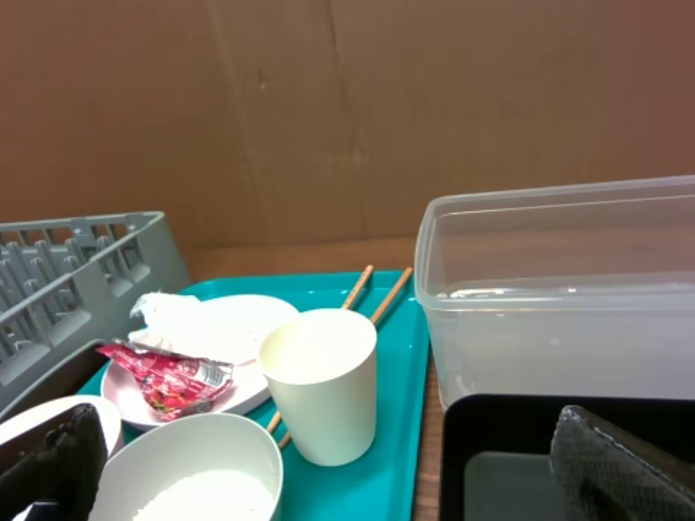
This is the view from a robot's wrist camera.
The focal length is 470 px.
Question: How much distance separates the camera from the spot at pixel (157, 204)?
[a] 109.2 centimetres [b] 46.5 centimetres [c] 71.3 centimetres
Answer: [c]

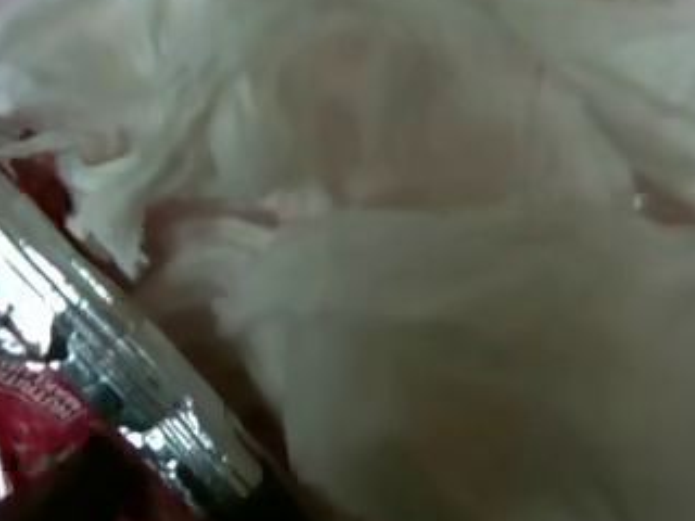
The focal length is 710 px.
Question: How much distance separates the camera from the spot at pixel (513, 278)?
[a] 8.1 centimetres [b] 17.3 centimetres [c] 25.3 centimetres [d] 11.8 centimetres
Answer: [a]

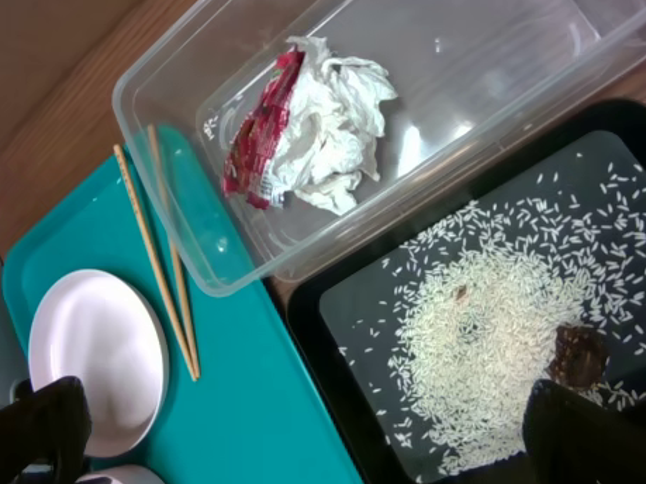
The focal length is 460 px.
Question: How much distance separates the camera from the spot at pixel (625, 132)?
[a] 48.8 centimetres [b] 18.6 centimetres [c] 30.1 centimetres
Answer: [c]

